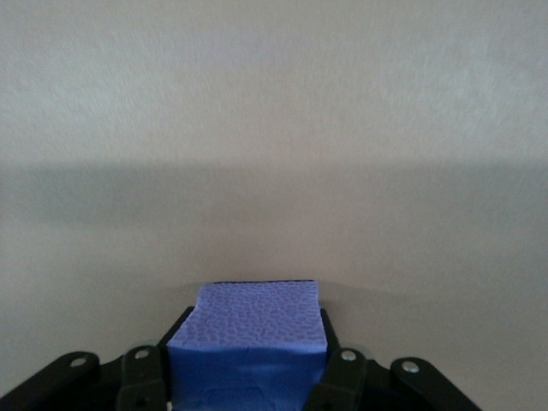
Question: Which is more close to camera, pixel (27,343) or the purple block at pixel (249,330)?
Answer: the purple block at pixel (249,330)

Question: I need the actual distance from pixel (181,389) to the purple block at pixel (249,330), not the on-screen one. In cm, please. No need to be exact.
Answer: 3 cm

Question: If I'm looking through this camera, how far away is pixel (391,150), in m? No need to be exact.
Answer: 0.15 m

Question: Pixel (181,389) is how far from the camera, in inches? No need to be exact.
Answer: 5 in

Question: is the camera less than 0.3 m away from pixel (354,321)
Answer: yes

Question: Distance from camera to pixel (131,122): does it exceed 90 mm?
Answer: yes

